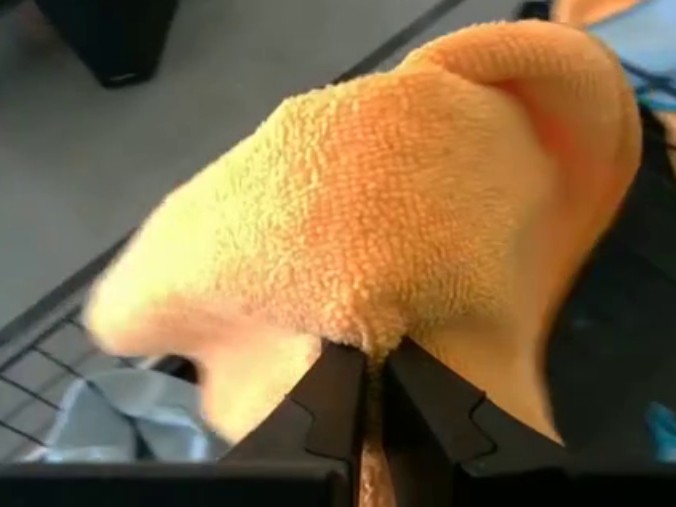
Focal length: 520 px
- depth from camera for point (143, 45)
[centimetres] Use a full sentence.
- The distance from the camera to point (143, 45) is 215 centimetres.
- Please tell me the depth of point (272, 27) as seen from the camera. [centimetres] Use a full sentence.
- The z-distance from the camera to point (272, 27) is 222 centimetres.
- Say whether point (609, 439) sits closer to the lens than point (101, 474) does. Write 1 for yes and 0 for no.
- 0
- Between point (385, 487) and point (11, 242), what's closest to the camera? Use a full sentence.
- Between point (385, 487) and point (11, 242), the one closer to the camera is point (385, 487).
- depth from camera for point (269, 43)
[centimetres] Use a full sentence.
- The estimated depth of point (269, 43) from the camera is 216 centimetres.
